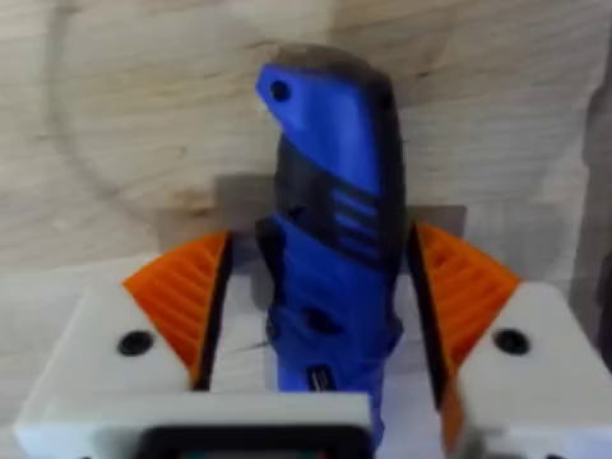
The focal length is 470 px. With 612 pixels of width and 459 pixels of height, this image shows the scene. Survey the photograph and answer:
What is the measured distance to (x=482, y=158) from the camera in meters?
0.189

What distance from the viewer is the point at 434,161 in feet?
0.621

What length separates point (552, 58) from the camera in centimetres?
17.2

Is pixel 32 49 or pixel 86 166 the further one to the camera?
pixel 86 166

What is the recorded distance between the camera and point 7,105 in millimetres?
177

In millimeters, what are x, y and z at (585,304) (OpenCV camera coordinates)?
(135, 36, 223)

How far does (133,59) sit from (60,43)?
0.084 ft

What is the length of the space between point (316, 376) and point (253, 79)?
0.126 meters

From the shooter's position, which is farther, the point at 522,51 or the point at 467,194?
the point at 467,194

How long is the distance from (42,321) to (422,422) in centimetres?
20.2

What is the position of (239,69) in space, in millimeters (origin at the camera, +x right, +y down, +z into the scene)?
(-25, -59, 172)

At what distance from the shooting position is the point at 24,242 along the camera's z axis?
20.4cm

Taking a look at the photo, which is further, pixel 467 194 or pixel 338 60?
pixel 467 194

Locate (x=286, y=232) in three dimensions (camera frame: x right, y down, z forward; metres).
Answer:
(-0.007, 0.001, 0.167)

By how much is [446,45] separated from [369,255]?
82 millimetres

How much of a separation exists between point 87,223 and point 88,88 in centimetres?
5.8

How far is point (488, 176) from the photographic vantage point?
0.632ft

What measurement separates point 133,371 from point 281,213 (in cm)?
7.0

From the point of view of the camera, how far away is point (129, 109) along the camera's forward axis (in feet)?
0.584

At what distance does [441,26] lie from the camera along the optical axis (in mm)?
166

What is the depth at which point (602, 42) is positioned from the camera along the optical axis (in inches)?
6.66
